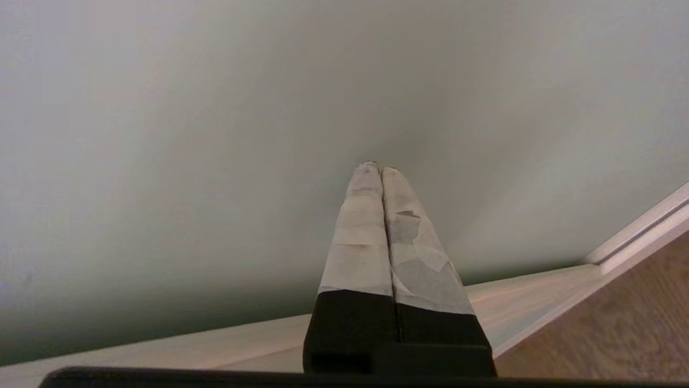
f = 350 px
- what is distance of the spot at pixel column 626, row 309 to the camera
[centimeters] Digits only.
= 68.4
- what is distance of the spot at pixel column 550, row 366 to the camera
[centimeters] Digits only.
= 76.0
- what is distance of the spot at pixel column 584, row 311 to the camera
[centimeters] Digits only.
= 73.1
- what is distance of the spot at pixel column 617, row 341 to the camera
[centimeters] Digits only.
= 68.7
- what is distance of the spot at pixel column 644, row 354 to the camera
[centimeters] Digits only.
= 65.6
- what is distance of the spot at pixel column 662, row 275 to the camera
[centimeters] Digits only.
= 65.4
